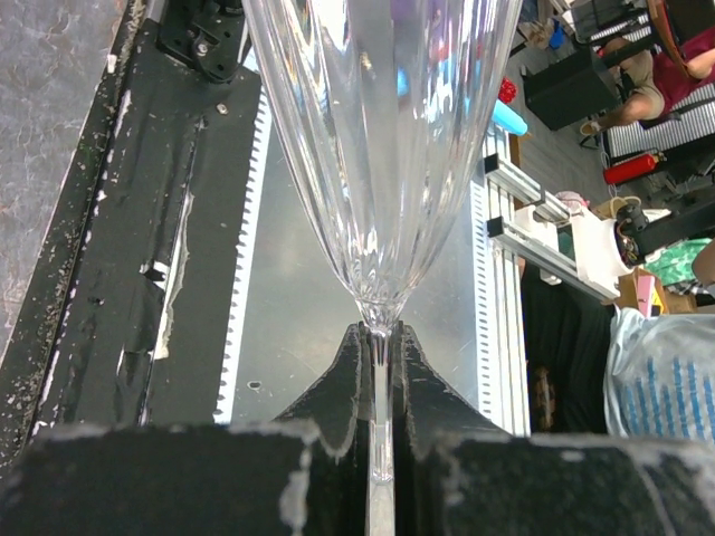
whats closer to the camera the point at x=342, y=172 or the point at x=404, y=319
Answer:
The point at x=342, y=172.
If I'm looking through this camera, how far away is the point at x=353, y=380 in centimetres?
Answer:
9.5 centimetres.
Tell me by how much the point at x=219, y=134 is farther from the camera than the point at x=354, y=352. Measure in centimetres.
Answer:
32.8 centimetres.
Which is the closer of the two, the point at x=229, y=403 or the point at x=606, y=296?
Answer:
The point at x=229, y=403.
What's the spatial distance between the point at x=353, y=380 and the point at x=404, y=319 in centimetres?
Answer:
45.8 centimetres.
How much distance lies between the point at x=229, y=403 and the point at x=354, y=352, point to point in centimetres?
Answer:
30.3 centimetres.
